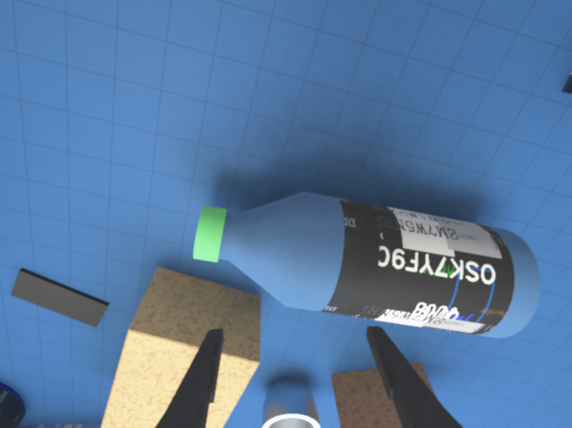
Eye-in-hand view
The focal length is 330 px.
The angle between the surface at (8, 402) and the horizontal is 90 degrees.
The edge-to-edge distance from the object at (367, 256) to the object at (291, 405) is 11.7 cm.
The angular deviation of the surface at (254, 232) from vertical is 36 degrees.
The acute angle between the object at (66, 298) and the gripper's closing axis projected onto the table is 33 degrees.
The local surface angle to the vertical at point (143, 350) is 90 degrees.
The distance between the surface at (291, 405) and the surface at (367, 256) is 17.3 cm.
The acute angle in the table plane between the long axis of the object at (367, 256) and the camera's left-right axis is 13 degrees.
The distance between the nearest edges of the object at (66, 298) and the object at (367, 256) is 10.9 cm.
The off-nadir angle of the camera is 30 degrees.
